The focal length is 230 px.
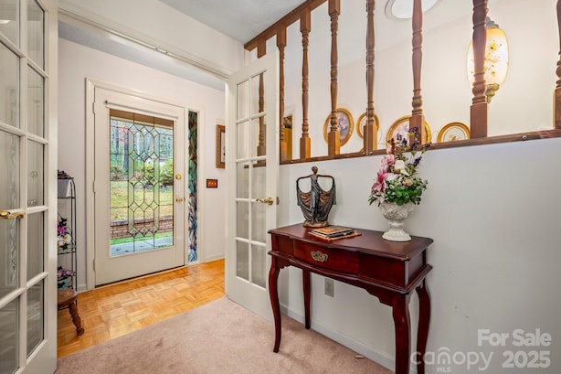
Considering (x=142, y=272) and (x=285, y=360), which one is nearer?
(x=285, y=360)

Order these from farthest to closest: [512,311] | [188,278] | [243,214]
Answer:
[188,278] → [243,214] → [512,311]

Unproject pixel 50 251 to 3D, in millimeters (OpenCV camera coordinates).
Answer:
(-1301, 362, 1317)

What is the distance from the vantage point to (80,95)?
2404mm

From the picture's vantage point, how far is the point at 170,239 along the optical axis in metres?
3.04

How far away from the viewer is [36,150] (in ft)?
4.09

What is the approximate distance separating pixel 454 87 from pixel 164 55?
272 cm

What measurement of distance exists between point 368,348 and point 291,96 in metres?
3.21

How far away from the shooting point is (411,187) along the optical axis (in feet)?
3.65

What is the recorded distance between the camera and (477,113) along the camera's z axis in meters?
1.08

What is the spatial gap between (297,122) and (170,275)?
2.68 meters

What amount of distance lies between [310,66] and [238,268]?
2.60 m

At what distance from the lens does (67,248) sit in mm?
2244

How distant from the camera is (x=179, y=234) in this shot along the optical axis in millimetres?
3073

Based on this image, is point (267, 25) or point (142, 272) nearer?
point (267, 25)

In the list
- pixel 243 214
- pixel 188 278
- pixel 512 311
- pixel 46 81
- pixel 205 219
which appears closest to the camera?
pixel 512 311

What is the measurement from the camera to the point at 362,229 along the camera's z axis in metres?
1.47

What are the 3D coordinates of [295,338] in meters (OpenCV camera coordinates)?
(0.11, 1.06, 1.63)

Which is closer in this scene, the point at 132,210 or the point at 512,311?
the point at 512,311

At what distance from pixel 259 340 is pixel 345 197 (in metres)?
1.16

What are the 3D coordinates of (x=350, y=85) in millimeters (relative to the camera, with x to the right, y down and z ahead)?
(897, -1298, 2999)

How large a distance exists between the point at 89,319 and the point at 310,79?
3559 millimetres

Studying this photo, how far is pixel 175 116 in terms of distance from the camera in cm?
304
